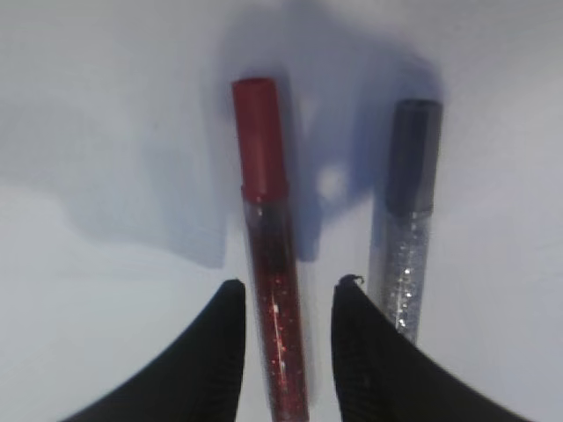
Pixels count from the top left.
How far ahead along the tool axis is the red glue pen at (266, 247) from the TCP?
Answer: about 1.4cm
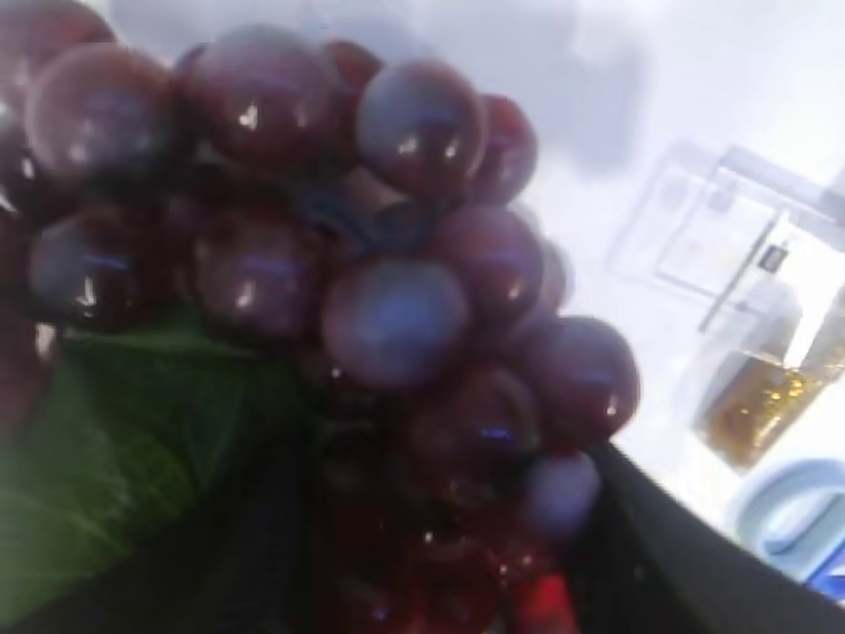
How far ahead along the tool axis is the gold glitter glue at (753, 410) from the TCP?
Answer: about 2.9cm
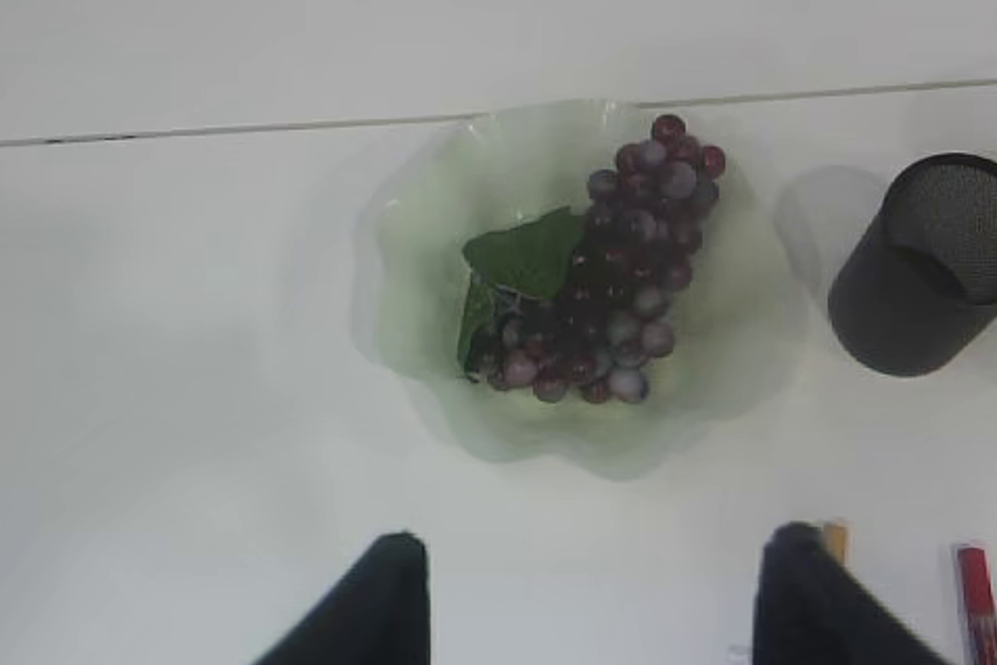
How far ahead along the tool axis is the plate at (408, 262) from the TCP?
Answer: about 42.0cm
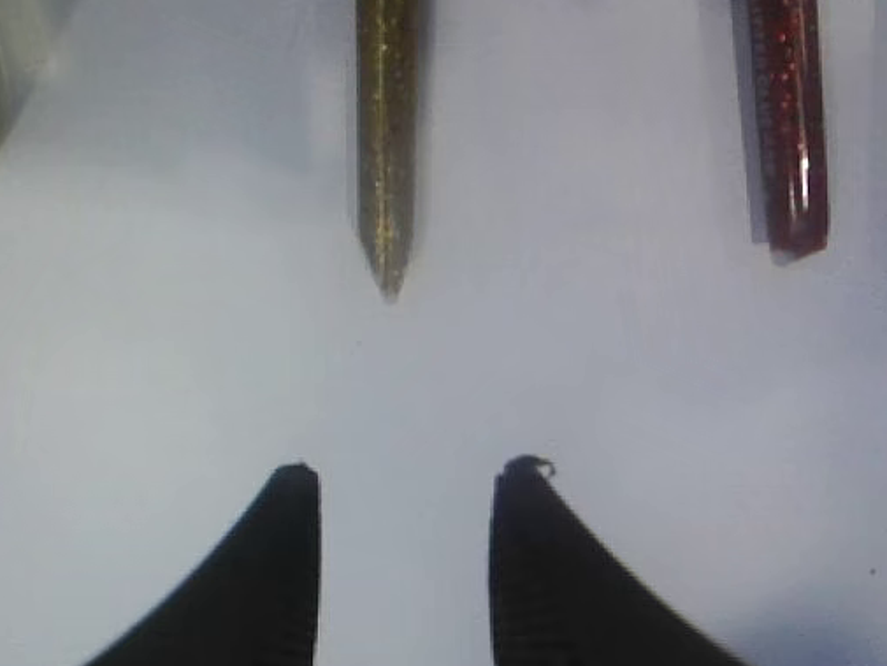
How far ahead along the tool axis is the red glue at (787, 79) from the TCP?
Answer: about 10.4cm
